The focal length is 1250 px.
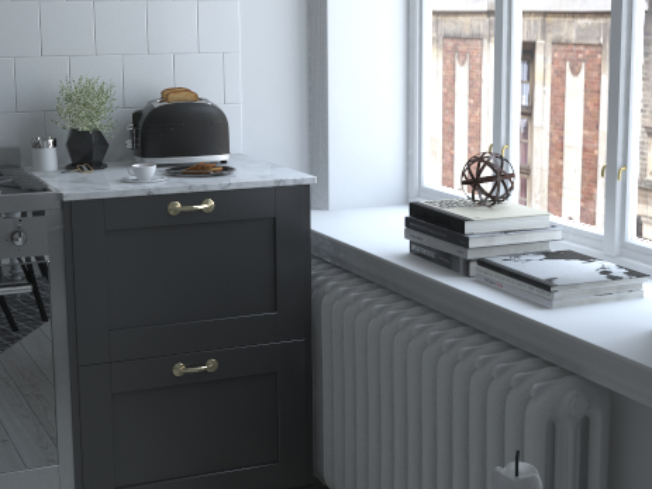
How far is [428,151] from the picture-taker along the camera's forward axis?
4228 millimetres

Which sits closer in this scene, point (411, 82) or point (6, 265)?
point (6, 265)

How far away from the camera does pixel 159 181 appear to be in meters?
3.51

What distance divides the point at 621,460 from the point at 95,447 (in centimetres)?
146

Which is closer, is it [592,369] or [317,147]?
[592,369]

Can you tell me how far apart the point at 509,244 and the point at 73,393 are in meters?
1.24

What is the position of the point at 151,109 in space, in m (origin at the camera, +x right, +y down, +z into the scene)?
(-0.53, -0.41, 3.80)

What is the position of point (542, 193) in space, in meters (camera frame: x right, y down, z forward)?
(0.63, -0.15, 3.61)

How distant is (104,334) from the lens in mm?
3406

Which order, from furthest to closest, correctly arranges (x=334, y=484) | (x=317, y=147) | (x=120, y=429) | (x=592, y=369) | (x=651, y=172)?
(x=317, y=147) > (x=334, y=484) > (x=120, y=429) > (x=651, y=172) > (x=592, y=369)

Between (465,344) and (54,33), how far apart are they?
1677 millimetres

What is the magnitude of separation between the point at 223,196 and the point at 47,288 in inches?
21.2

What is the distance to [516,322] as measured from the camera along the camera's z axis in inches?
112

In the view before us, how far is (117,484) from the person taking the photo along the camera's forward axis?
11.5ft

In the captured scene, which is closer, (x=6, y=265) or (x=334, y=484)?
(x=6, y=265)

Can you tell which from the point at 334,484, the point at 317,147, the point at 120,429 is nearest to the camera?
the point at 120,429

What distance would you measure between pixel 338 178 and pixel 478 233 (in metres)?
1.09

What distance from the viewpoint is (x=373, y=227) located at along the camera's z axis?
3874 mm

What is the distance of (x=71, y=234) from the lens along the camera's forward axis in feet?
10.9

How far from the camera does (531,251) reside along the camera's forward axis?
325cm

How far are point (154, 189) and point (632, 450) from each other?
1.44 metres

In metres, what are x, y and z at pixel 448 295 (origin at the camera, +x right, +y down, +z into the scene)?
(0.31, 0.13, 3.15)

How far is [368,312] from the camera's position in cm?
341
